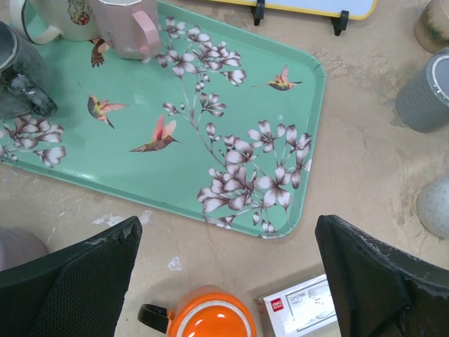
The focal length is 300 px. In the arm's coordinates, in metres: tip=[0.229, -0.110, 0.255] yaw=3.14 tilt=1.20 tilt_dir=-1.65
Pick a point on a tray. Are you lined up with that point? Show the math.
Tray: pixel (216, 168)
Going straight down, the gripper lands at: (206, 260)
Offset right in the image ≈ 0.007 m
Offset up in the image ≈ 0.118 m
Image right, in the arm's axes = (cos(yaw), sin(yaw)) = (cos(3.14), sin(3.14)) = (-1.000, 0.002)
Image up, in the arm's axes = (-sin(yaw), cos(yaw)) = (-0.002, -1.000)
Move = offset right · image right + offset up · image up = 0.007 · (-1.000, 0.002) + 0.118 · (-0.002, -1.000) = (-0.007, -0.118) m
Target = tip + move = (0.229, -0.110) + (-0.007, -0.118) = (0.222, -0.228) m
Distance to move = √((-0.007)² + (-0.118)²) = 0.118 m
Lined up (within 0.02 m)? 0.118 ≥ 0.02, so no
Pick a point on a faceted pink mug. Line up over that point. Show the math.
Faceted pink mug: pixel (125, 17)
Going straight down, the gripper lands at: (206, 260)
Offset right in the image ≈ -0.112 m
Offset up in the image ≈ 0.257 m
Image right, in the arm's axes = (cos(yaw), sin(yaw)) = (cos(3.14), sin(3.14)) = (-1.000, 0.002)
Image up, in the arm's axes = (-sin(yaw), cos(yaw)) = (-0.002, -1.000)
Move = offset right · image right + offset up · image up = -0.112 · (-1.000, 0.002) + 0.257 · (-0.002, -1.000) = (0.111, -0.257) m
Target = tip + move = (0.229, -0.110) + (0.111, -0.257) = (0.340, -0.367) m
Distance to move = √(0.111² + (-0.257)²) = 0.280 m
Lined up before the move (within 0.02 m)? 0.280 ≥ 0.02, so no
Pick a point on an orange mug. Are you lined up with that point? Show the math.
Orange mug: pixel (212, 315)
Going straight down, the gripper lands at: (206, 260)
Offset right in the image ≈ 0.003 m
Offset up in the image ≈ -0.056 m
Image right, in the arm's axes = (cos(yaw), sin(yaw)) = (cos(3.14), sin(3.14)) = (-1.000, 0.002)
Image up, in the arm's axes = (-sin(yaw), cos(yaw)) = (-0.002, -1.000)
Move = offset right · image right + offset up · image up = 0.003 · (-1.000, 0.002) + (-0.056) · (-0.002, -1.000) = (-0.003, 0.056) m
Target = tip + move = (0.229, -0.110) + (-0.003, 0.056) = (0.226, -0.054) m
Distance to move = √((-0.003)² + 0.056²) = 0.056 m
Lined up (within 0.02 m)? 0.056 ≥ 0.02, so no
